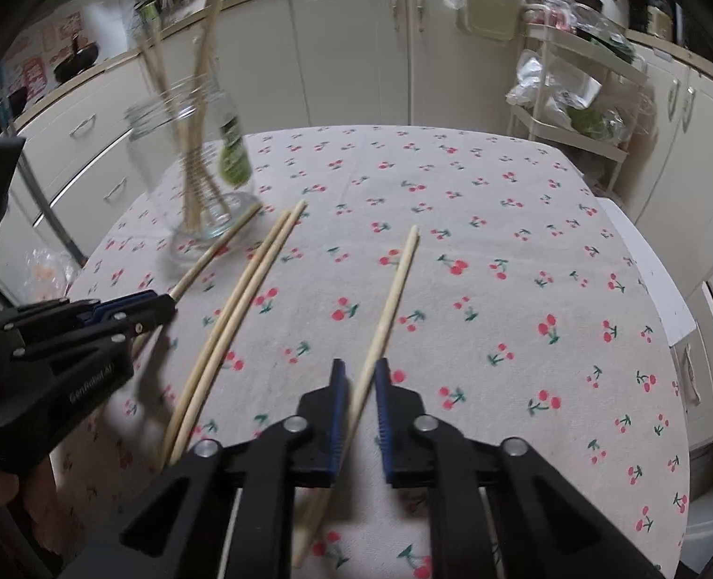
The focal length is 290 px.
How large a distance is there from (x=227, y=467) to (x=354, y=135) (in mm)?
310

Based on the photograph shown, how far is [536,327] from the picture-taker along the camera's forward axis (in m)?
0.13

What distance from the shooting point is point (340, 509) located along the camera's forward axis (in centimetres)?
9.2

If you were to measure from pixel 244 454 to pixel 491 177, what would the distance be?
257 mm

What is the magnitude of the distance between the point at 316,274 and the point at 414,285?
0.06 m

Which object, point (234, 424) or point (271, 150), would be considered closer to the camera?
point (234, 424)

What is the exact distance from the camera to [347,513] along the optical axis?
90 millimetres

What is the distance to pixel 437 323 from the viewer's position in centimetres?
14.2

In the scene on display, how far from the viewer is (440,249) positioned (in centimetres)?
17.3

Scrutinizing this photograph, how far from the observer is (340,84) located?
826 millimetres

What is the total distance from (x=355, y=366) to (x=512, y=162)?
9.59 inches

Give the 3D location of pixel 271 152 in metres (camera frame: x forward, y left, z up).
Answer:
(0.280, 0.093, 0.149)

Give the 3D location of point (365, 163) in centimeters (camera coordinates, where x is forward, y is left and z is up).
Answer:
(24.5, -0.8, 11.4)

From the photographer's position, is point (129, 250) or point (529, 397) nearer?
point (529, 397)

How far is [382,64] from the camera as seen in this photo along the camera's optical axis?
734 mm

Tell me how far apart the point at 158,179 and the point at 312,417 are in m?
0.18

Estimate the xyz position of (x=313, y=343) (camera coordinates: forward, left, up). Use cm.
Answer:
(14.2, 2.2, -2.7)

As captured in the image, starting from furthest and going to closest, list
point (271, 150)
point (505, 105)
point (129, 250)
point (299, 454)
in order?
point (505, 105)
point (271, 150)
point (129, 250)
point (299, 454)

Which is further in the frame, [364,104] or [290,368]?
[364,104]

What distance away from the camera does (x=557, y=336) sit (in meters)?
0.13

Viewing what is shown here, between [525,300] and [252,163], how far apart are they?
0.28m

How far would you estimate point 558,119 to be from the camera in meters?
0.52

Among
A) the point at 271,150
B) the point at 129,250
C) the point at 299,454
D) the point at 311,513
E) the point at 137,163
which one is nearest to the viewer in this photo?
the point at 299,454
